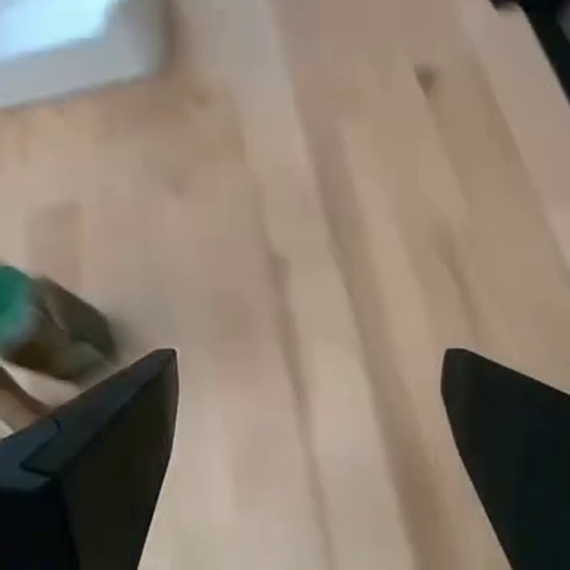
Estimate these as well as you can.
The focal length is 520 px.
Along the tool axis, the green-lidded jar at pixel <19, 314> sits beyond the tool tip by 147 mm.
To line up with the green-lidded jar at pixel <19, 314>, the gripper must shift left.
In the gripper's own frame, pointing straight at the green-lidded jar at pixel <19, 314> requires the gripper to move down.
